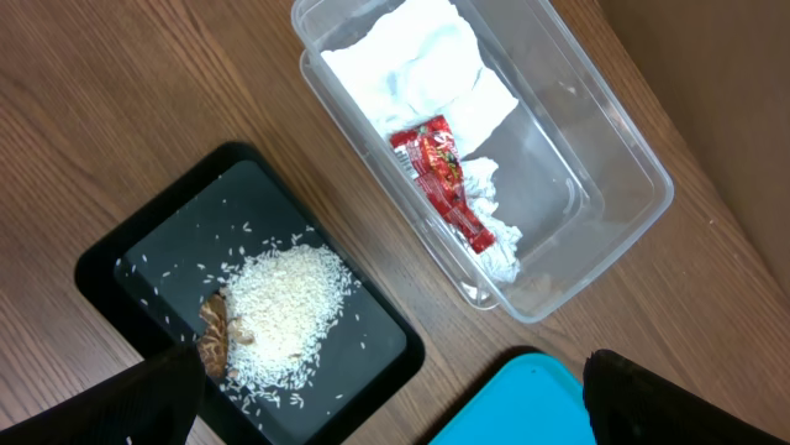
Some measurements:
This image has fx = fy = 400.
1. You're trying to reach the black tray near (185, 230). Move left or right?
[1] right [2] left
[2] left
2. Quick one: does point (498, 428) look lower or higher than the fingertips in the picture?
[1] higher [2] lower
[2] lower
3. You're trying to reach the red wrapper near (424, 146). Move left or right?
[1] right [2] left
[1] right
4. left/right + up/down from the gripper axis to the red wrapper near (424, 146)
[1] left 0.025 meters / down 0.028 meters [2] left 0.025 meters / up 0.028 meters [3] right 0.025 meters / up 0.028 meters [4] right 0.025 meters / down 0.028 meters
[4] right 0.025 meters / down 0.028 meters
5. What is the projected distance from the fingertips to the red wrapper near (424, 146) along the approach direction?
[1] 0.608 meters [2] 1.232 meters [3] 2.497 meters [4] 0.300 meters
[4] 0.300 meters
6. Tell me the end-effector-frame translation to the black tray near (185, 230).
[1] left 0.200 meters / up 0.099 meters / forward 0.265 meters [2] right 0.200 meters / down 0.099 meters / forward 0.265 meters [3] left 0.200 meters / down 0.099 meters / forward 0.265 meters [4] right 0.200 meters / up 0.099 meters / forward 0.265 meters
[3] left 0.200 meters / down 0.099 meters / forward 0.265 meters
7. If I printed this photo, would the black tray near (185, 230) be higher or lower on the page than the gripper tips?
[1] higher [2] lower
[1] higher
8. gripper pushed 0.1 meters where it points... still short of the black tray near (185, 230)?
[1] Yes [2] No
[1] Yes
